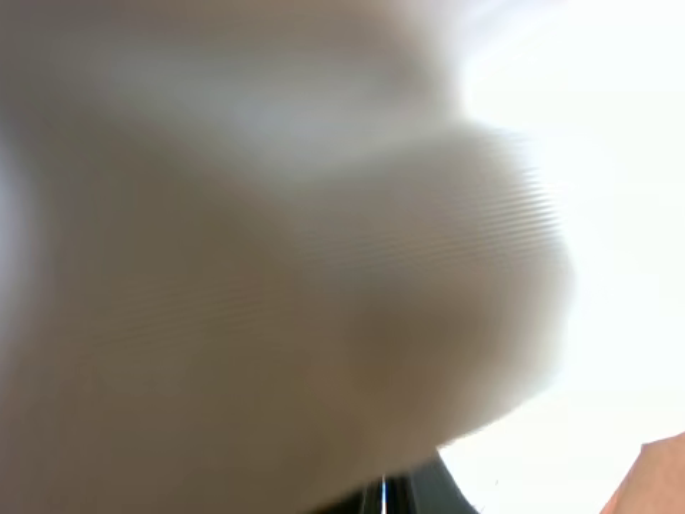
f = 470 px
1. Tell me the distance from the camera to the point at (481, 50).
1) 15.8cm
2) 10.2cm
2
2. What's the z-distance of the point at (227, 357) from the camera?
1) 20.7cm
2) 4.7cm
3) 9.9cm
4) 43.3cm
3
3. Distance of the point at (447, 152) from camera < 20cm?
1) No
2) Yes
2
4. Estimate the real-world distance between the point at (547, 120) and the point at (444, 72).
1) 6.1cm
2) 3.4cm
3) 1.9cm
2
